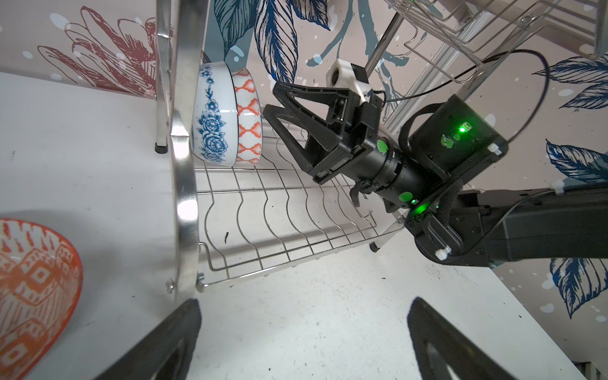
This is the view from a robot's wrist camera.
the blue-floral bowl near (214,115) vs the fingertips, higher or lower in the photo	Higher.
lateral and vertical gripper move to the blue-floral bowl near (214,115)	Left: 8.6 cm and up: 5.0 cm.
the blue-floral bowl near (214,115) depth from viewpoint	21.6 cm.
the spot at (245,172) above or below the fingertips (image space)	Above.
